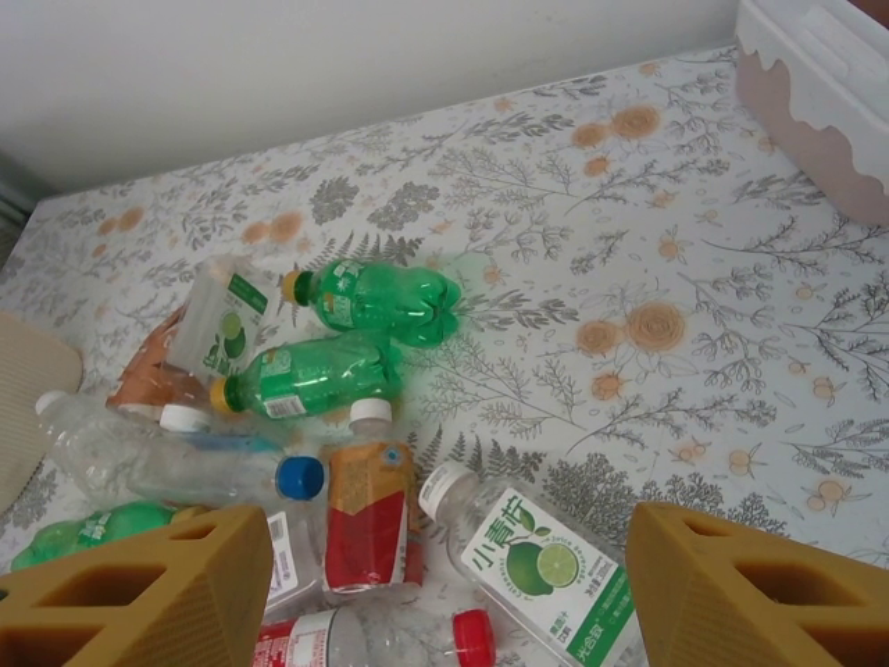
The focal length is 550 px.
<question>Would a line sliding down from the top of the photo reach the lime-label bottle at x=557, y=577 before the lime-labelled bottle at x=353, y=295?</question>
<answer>no</answer>
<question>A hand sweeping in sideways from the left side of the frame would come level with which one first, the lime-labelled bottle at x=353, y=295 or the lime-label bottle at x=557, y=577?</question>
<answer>the lime-labelled bottle</answer>
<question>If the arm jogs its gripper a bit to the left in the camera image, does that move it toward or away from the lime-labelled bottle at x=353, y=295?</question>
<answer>toward</answer>
